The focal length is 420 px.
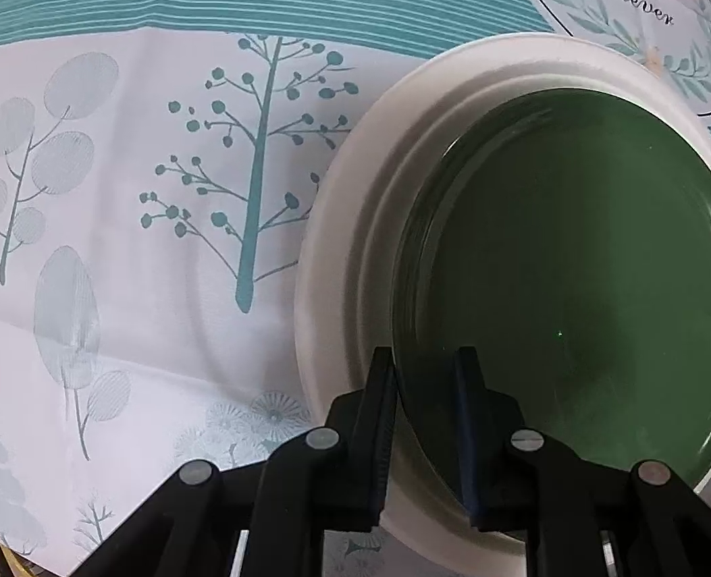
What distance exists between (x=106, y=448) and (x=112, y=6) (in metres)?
0.19

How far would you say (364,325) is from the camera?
125mm

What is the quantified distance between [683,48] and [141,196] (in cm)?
29.6

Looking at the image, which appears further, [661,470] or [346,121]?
[346,121]

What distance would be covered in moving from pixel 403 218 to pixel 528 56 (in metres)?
0.08

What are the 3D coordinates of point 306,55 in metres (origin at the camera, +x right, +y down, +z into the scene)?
(-0.022, -0.089, 0.142)

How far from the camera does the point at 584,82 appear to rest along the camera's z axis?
0.13m

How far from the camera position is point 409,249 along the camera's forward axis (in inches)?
4.72

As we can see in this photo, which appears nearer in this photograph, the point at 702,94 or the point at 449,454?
the point at 449,454

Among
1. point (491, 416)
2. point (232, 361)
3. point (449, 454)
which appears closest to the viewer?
point (491, 416)

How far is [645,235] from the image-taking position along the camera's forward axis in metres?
0.13

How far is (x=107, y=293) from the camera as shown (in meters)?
0.13

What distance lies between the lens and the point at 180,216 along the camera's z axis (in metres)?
0.14

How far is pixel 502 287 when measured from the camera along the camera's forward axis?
125 millimetres

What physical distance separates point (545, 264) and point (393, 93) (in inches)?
3.01

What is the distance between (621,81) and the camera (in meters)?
0.13

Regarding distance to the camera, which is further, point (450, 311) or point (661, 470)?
point (450, 311)

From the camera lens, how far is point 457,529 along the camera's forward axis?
121mm

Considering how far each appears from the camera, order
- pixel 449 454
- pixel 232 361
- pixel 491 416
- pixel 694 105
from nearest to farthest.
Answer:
pixel 491 416 < pixel 449 454 < pixel 232 361 < pixel 694 105

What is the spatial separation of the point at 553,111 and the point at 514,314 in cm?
7.2

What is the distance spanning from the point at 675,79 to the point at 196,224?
250 millimetres

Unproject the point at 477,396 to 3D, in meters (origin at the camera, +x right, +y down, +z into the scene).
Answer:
(0.028, 0.026, 0.094)

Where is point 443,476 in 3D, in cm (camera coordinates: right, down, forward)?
(2.4, 5.6, 11.2)
